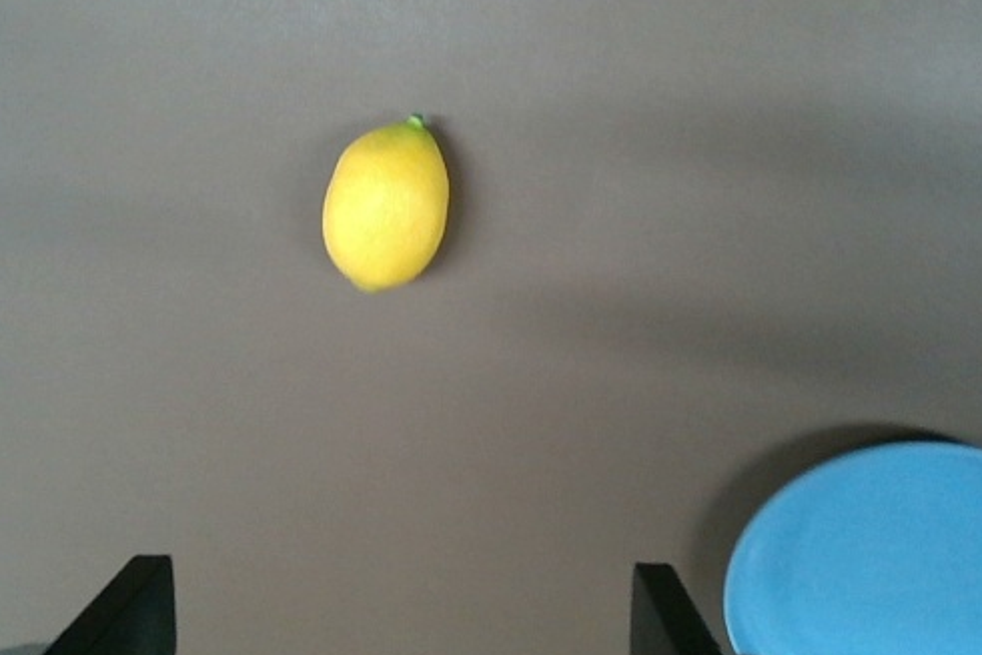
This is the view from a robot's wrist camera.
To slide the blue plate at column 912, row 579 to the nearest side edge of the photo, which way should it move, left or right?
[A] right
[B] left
A
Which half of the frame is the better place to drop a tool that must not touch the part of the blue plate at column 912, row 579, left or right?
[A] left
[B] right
A
